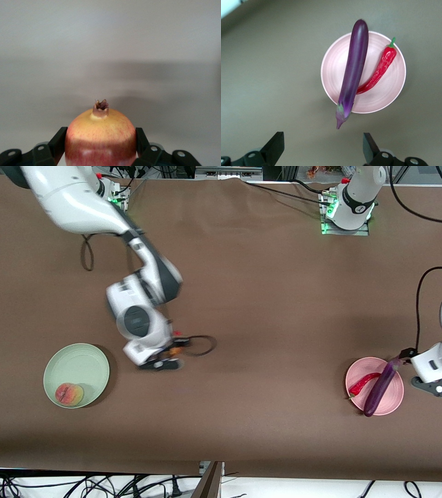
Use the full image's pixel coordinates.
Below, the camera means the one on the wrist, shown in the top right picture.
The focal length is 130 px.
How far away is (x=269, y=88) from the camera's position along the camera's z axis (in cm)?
40.3

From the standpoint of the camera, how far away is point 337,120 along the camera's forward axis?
0.335 m

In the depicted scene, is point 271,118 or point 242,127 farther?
point 242,127

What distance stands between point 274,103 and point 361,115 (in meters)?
0.262

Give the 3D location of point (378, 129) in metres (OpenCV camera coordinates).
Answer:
(0.127, 0.125, 0.366)

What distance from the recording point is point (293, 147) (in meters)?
0.438

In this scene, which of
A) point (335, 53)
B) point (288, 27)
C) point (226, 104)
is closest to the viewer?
point (335, 53)

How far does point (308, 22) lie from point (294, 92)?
197mm

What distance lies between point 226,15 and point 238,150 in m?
0.456

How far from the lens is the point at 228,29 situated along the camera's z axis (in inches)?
15.19

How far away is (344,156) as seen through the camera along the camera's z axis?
40.8 centimetres

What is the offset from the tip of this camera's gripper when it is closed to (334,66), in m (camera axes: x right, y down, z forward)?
(0.016, -0.108, 0.175)

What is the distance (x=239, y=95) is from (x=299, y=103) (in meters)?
0.209

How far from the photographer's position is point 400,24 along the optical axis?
29.9 centimetres

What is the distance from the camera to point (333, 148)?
1.340ft

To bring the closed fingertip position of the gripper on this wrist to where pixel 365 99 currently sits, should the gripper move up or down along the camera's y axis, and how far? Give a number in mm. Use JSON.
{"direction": "up", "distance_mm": 25}

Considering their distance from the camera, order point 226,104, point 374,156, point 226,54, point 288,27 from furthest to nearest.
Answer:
point 226,104
point 226,54
point 288,27
point 374,156

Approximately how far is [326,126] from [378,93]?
180mm

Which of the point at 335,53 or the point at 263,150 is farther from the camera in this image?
the point at 335,53

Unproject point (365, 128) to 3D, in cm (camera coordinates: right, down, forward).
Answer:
(9.1, 12.2, 37.3)

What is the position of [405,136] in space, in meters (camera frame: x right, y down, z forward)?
(0.196, 0.138, 0.355)

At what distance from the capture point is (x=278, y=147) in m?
0.134

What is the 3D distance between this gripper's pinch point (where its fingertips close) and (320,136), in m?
0.263

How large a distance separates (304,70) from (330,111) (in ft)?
0.439

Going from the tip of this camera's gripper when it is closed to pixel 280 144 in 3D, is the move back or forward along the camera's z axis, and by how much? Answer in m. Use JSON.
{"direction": "back", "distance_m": 0.026}

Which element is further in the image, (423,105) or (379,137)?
(379,137)

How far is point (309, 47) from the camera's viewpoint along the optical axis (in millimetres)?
351
